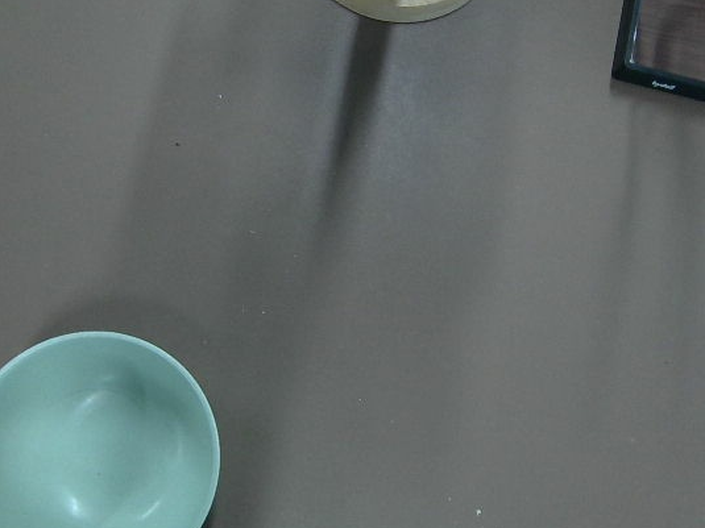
### Tell me the distance from the viewpoint to the spot at (330, 254).
Around 402 millimeters.

### How distant is the spot at (303, 246) from the spot at (170, 206)?
Close to 91 millimeters.

### Camera-to-spot at (593, 128) range?
Estimated at 434 millimeters.

### From the camera, how far is the spot at (116, 117)?
Estimated at 407 millimeters.

### Checking: how far is the spot at (303, 246) from my camera right now?
Close to 401 millimeters.

### Looking at this photo, what's the depth of the spot at (256, 432)?
376 millimeters from the camera.

### Tell me the distance between the spot at (577, 296) and the spot at (116, 117).
It's about 331 millimeters.

